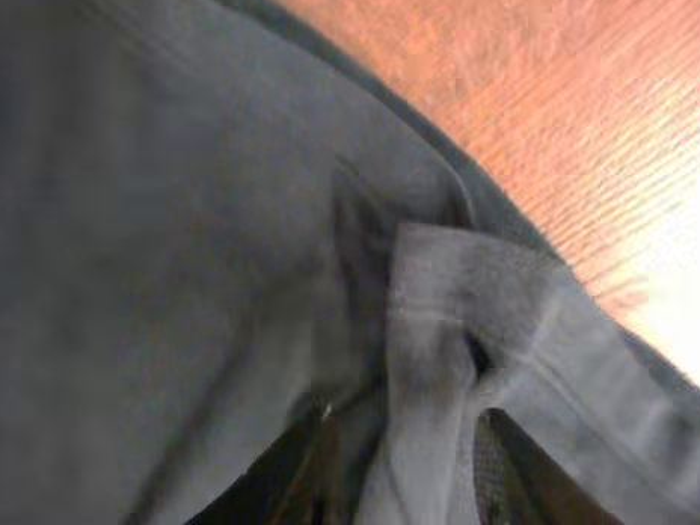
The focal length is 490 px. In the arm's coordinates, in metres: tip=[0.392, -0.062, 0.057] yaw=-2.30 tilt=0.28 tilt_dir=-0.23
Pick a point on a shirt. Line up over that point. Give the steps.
Shirt: at (151, 208)
Where the gripper would land: (430, 323)
Gap right in the image ≈ -0.099 m
Gap up in the image ≈ 0.035 m
Image right, in the arm's axes = (cos(yaw), sin(yaw)) = (cos(-2.30), sin(-2.30)) = (-0.666, -0.746)
Image up, in the arm's axes = (-sin(yaw), cos(yaw)) = (0.746, -0.666)
Move = gap right * image right + gap up * image up = -0.099 * (-0.666, -0.746) + 0.035 * (0.746, -0.666) = (0.092, 0.051) m
Target = tip + move = (0.392, -0.062) + (0.092, 0.051) = (0.484, -0.011) m
Length of the move = sqrt(0.092^2 + 0.051^2) = 0.105 m
Already lined up (within 0.02 m)? 0.105 >= 0.02, so no
